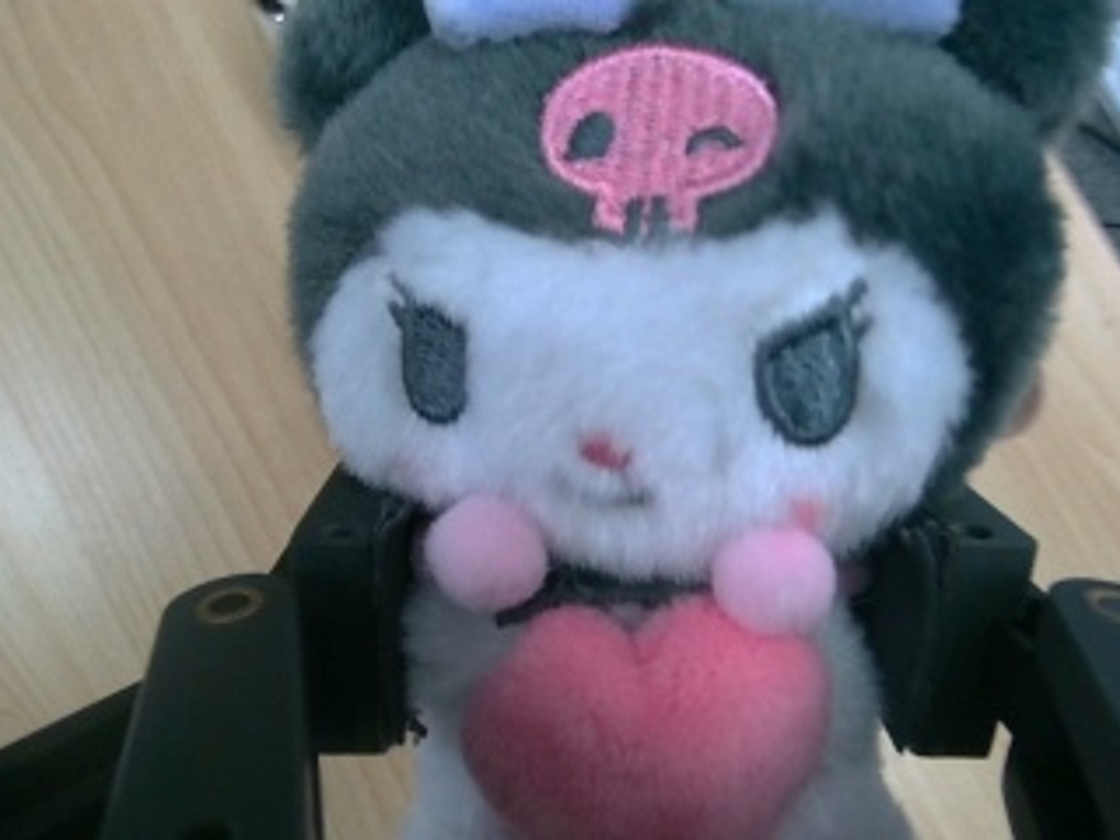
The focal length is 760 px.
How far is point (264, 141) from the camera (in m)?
0.32
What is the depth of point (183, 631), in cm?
6.6
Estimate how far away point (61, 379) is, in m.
0.30
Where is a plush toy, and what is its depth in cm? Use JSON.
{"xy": [677, 229], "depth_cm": 6.7}
